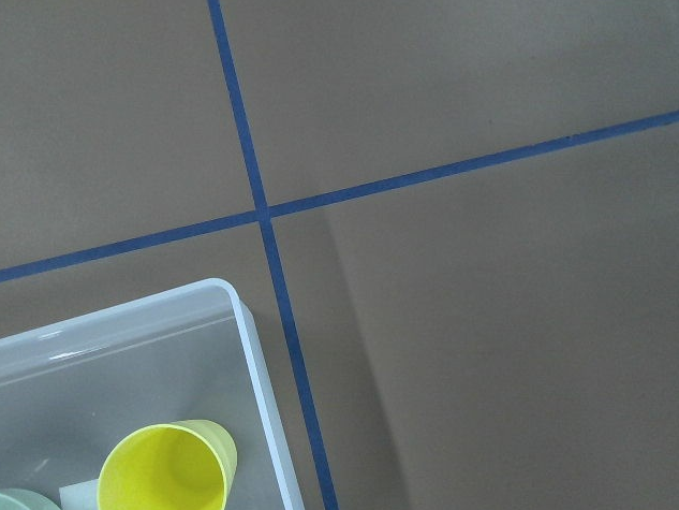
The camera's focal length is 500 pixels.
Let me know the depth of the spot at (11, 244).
403 mm
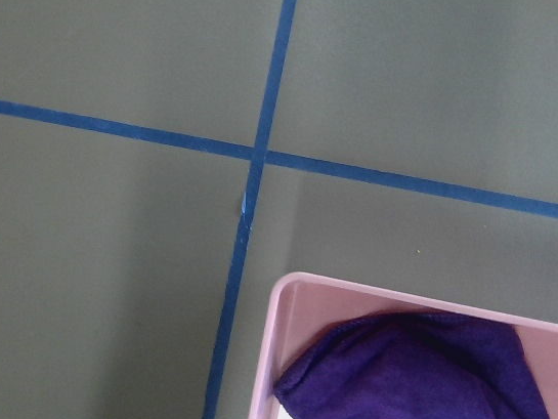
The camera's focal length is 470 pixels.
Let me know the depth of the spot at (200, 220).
354 mm
